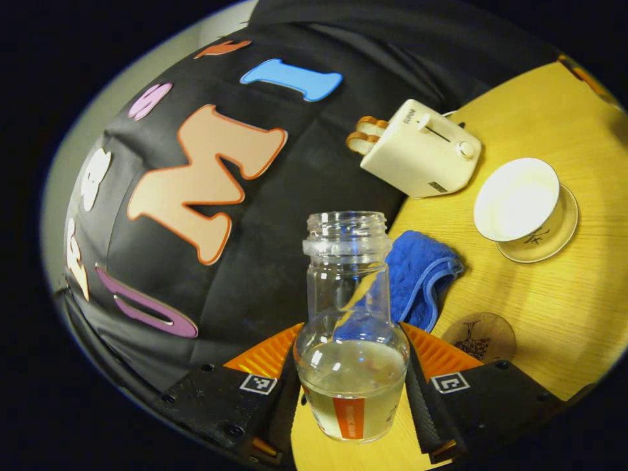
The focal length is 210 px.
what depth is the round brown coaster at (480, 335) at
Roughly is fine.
roughly 15cm

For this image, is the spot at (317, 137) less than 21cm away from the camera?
nope

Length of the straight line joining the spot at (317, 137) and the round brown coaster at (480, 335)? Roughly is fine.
roughly 51cm

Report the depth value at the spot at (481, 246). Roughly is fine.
roughly 21cm

